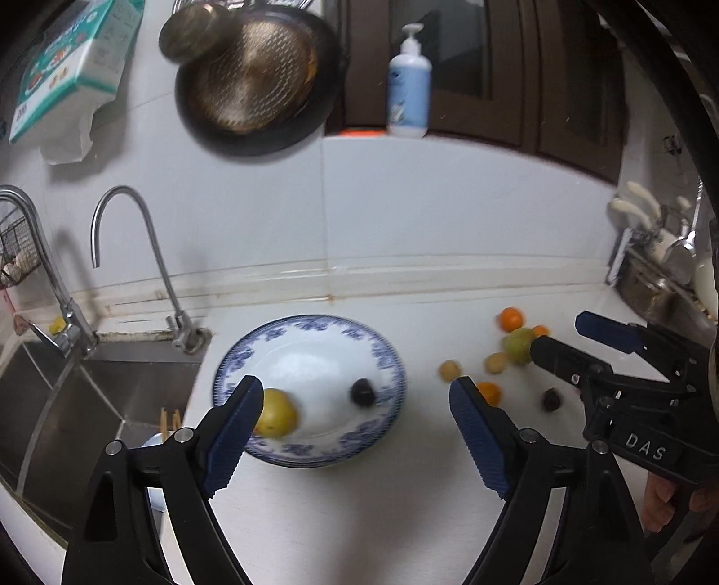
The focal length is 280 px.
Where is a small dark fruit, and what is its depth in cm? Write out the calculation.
Location: (362, 393)
Opposite edges: (356, 381), (369, 408)
Size in pixels = sqrt((369 - 356)**2 + (408 - 381)**2) = 30 px
Physical size ~ 3.1 cm
Depth = focal length * physical size / size in pixels = 280 * 3.1 / 30 = 28.9 cm
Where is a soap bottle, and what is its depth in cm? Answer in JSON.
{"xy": [409, 86], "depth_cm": 28.3}
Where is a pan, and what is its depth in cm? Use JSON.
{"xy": [256, 77], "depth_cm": 21.8}
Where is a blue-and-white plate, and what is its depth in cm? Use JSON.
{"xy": [382, 360], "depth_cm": 32.0}
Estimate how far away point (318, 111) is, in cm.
27.2
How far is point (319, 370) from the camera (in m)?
0.32
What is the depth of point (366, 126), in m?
0.37
